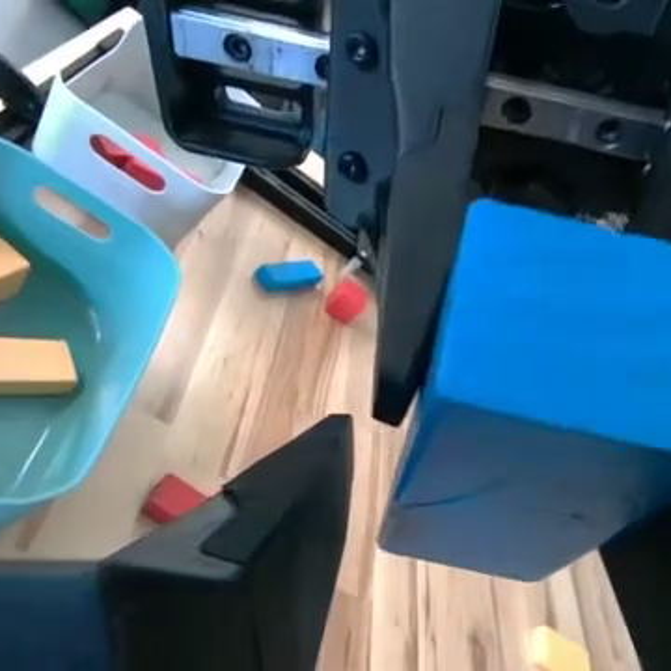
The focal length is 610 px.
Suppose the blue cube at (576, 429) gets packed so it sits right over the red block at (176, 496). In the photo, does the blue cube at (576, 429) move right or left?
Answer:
left
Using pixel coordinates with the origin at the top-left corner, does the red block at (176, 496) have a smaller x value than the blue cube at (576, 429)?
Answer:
yes
